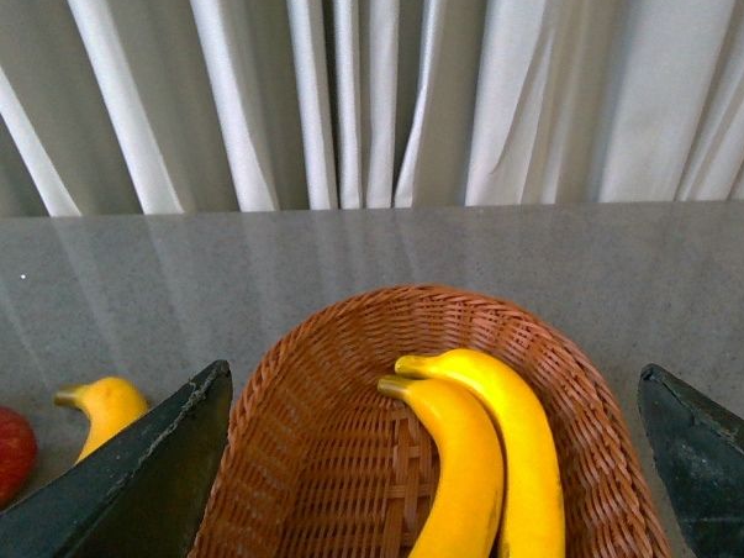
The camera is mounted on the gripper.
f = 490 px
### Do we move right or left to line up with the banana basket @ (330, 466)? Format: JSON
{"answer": "left"}

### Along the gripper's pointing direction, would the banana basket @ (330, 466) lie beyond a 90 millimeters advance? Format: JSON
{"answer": true}

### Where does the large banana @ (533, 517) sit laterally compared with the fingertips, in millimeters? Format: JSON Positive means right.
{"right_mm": 65}

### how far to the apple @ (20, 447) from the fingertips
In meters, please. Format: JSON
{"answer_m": 0.371}

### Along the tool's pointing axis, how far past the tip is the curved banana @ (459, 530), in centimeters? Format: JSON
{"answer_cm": 7.1}

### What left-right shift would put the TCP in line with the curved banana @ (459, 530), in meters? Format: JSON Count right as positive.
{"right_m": 0.024}

